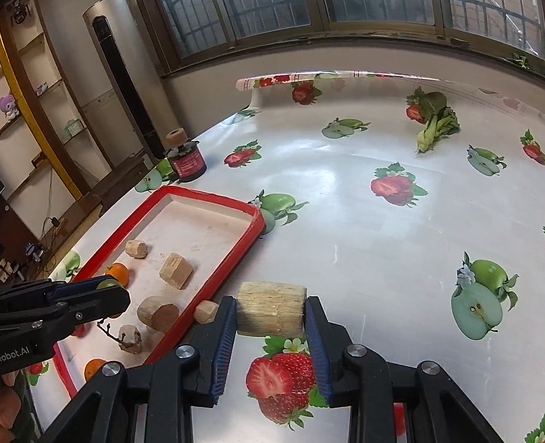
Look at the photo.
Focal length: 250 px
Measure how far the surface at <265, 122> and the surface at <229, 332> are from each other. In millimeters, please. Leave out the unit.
514
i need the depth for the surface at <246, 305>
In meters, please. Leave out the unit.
0.119
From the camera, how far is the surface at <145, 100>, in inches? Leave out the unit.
62.6
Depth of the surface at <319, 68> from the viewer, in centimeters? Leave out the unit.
115.4
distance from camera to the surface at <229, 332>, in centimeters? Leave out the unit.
9.7
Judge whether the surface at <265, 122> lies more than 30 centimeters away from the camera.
Yes
